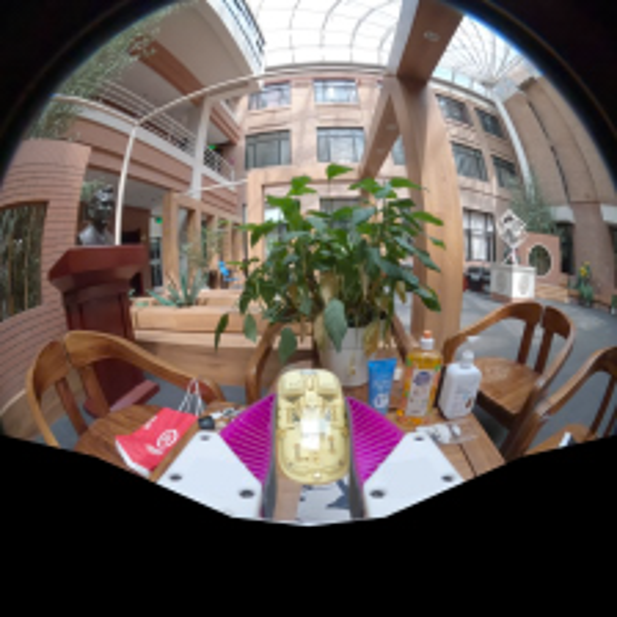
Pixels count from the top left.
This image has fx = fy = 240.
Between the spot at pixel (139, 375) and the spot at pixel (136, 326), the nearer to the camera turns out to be the spot at pixel (139, 375).
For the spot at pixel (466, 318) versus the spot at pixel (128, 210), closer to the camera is the spot at pixel (466, 318).
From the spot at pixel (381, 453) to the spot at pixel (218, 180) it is 7.9 m.
